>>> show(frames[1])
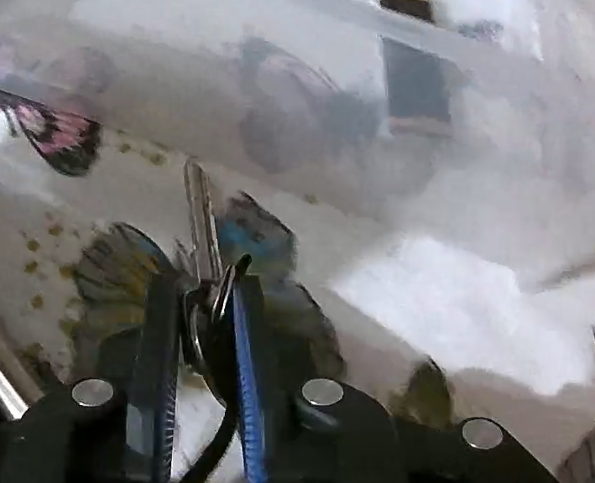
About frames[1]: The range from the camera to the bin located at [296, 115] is 4.7 inches.
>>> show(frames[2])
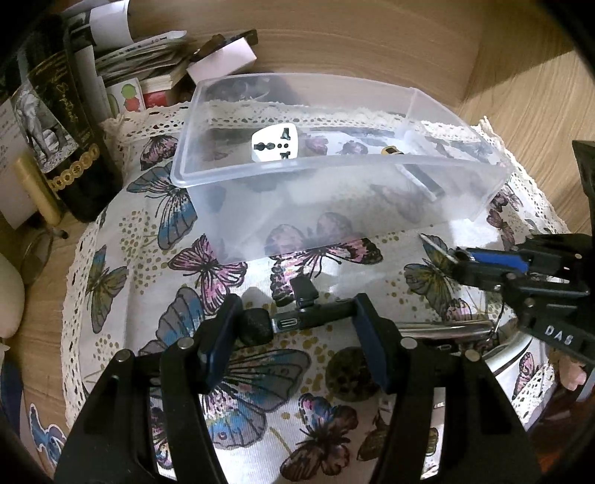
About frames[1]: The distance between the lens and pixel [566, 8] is 6.5 inches.
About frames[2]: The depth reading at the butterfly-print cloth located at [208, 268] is 5.3 inches.
